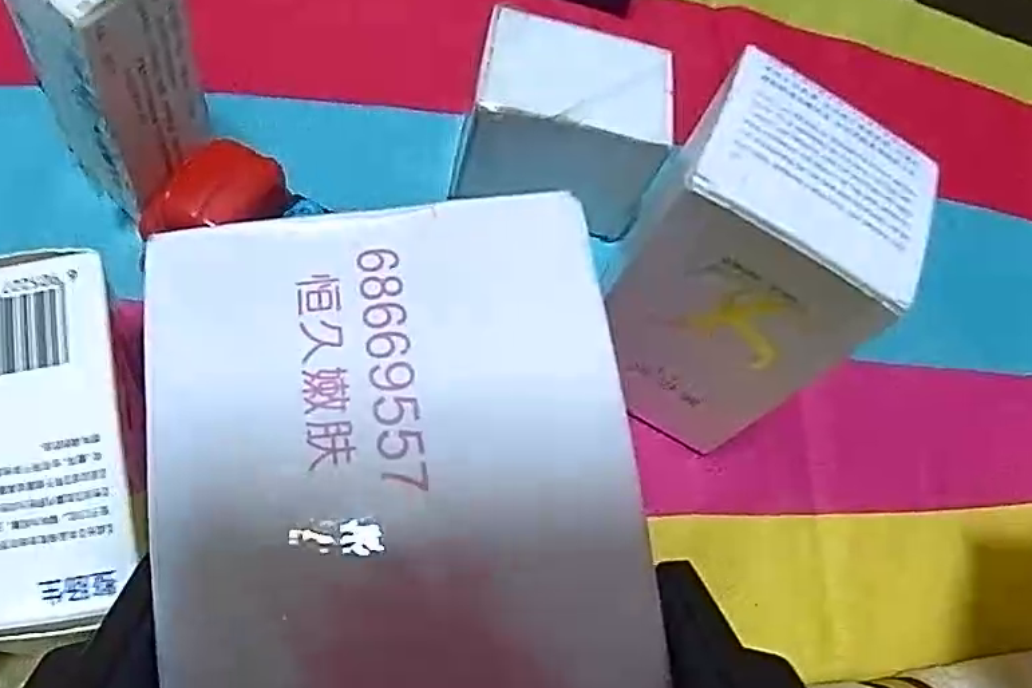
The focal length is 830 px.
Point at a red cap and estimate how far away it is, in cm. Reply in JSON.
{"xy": [214, 190], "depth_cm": 16.0}
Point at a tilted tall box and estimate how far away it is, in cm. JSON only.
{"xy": [107, 56], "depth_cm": 13.7}
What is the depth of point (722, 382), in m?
0.151
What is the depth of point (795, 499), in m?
0.184
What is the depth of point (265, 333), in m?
0.111
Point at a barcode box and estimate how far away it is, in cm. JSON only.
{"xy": [20, 445], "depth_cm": 12.8}
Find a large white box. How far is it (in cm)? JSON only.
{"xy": [402, 498], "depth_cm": 10.2}
